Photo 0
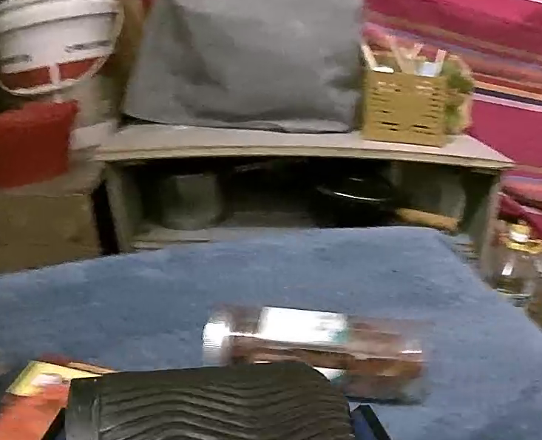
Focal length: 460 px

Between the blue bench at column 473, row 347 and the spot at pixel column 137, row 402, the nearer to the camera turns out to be the spot at pixel column 137, row 402.
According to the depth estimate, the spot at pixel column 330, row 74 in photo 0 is 825 mm from the camera.
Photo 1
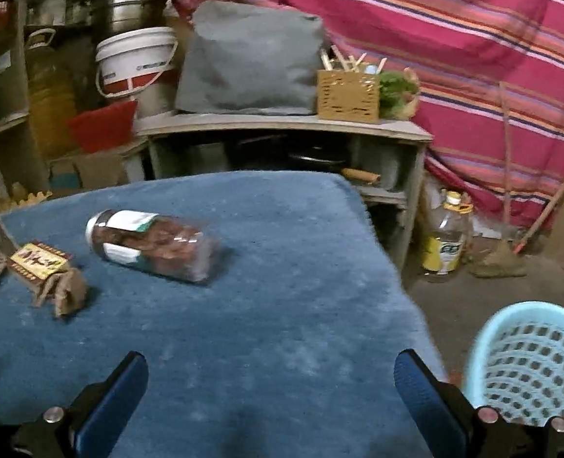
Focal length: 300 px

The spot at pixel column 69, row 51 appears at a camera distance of 753 mm.
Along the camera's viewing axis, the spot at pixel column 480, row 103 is 958 mm out.
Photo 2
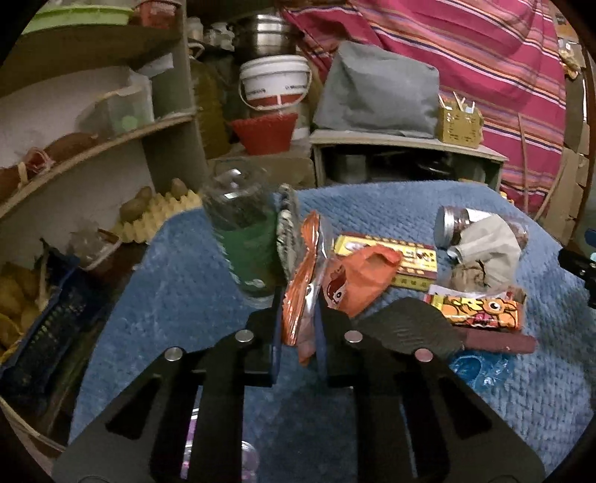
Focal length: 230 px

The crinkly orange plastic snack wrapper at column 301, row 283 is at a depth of 119 mm.
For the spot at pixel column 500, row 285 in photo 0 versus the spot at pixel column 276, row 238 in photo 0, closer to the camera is the spot at pixel column 276, row 238 in photo 0.
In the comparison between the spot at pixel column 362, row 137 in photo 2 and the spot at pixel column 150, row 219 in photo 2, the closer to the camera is the spot at pixel column 150, row 219 in photo 2.
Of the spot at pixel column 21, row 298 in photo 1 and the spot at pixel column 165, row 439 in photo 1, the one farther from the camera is the spot at pixel column 21, row 298 in photo 1.
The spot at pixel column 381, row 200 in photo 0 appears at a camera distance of 870 mm.
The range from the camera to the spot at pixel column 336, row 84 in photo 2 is 754 mm.
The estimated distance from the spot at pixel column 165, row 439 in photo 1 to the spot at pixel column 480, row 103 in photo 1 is 1374 mm.
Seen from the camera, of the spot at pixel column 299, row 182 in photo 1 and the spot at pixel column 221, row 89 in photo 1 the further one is the spot at pixel column 221, row 89 in photo 1.
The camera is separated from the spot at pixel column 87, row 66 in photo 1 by 856 mm.
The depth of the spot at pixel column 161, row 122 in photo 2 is 476 mm.
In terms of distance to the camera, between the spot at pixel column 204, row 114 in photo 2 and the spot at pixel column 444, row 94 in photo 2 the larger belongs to the spot at pixel column 444, row 94 in photo 2.
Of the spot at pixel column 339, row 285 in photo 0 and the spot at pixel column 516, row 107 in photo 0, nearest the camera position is the spot at pixel column 339, row 285 in photo 0.
